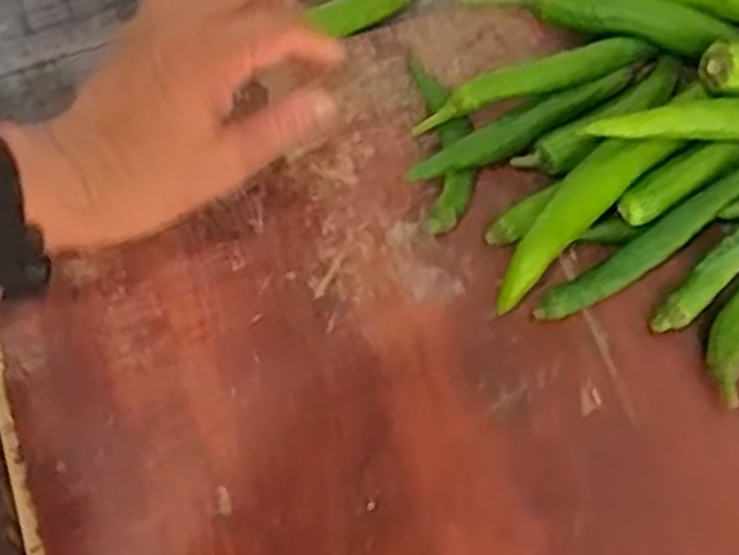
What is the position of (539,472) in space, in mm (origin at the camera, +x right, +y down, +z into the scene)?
(77, 89, 431)

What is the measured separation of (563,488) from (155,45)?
0.852ft

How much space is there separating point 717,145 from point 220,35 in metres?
0.237

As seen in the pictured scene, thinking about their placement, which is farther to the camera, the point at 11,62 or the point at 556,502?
the point at 11,62

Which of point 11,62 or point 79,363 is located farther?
point 11,62

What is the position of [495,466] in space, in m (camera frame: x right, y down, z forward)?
(0.057, 0.086, 0.432)

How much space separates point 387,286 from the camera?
0.464 metres

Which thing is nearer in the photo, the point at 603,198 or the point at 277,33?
the point at 277,33

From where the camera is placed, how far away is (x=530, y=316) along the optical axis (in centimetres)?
45.1

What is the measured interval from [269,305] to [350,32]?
0.518 ft

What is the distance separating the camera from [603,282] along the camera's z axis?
0.448 meters

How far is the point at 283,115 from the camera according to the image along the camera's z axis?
414mm

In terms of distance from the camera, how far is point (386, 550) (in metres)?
0.419

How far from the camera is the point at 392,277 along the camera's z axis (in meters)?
0.465

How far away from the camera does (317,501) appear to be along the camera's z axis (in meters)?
0.426

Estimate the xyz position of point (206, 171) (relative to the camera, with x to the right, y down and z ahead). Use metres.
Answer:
(-0.067, -0.043, 0.392)

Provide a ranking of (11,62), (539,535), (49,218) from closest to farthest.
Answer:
(49,218) < (539,535) < (11,62)

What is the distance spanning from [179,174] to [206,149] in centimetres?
1.5

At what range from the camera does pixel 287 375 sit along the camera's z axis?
1.463 ft

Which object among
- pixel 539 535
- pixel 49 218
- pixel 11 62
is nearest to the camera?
pixel 49 218

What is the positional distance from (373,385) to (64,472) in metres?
0.144

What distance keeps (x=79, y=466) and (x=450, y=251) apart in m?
0.199

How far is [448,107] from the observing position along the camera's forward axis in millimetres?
475
